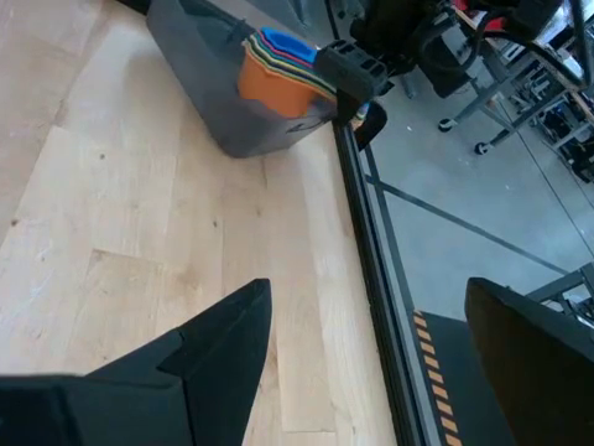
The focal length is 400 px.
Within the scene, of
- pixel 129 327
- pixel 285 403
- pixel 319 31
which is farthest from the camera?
pixel 319 31

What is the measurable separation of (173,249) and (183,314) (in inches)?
2.04

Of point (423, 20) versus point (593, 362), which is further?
point (423, 20)

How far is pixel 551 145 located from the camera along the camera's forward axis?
5.054 m

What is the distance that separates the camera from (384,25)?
331 mm

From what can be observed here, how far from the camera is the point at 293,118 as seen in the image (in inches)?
14.72

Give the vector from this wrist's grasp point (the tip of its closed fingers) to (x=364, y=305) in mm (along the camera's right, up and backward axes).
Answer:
(48, -62, -283)

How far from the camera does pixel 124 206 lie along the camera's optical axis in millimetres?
306

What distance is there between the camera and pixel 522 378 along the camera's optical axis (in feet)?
0.249

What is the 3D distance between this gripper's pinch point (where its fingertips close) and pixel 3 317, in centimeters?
21.6

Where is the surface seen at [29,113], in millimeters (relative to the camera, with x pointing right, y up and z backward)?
(-194, 80, -305)

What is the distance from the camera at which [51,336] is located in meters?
0.234

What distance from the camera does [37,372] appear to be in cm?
22.1

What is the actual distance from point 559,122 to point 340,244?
5632mm

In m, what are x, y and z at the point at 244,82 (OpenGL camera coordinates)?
(-0.047, 0.127, -0.368)

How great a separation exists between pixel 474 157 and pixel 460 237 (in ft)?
4.324

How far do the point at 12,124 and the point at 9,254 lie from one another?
104 mm

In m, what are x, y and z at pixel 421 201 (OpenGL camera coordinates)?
(0.792, 0.137, -2.482)

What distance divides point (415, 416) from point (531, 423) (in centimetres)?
28.7

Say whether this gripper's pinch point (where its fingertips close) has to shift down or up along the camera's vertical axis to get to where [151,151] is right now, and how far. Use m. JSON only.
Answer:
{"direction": "up", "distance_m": 0.080}

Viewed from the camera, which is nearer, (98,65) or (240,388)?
(240,388)

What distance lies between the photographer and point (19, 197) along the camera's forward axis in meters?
0.267

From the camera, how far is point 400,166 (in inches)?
102.24

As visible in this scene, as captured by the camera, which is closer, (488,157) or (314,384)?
(314,384)

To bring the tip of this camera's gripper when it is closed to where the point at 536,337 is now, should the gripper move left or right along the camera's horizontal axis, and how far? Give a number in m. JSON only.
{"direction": "right", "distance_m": 0.026}

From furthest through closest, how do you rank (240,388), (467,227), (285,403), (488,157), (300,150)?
1. (488,157)
2. (467,227)
3. (300,150)
4. (285,403)
5. (240,388)

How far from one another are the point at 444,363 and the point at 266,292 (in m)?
1.860
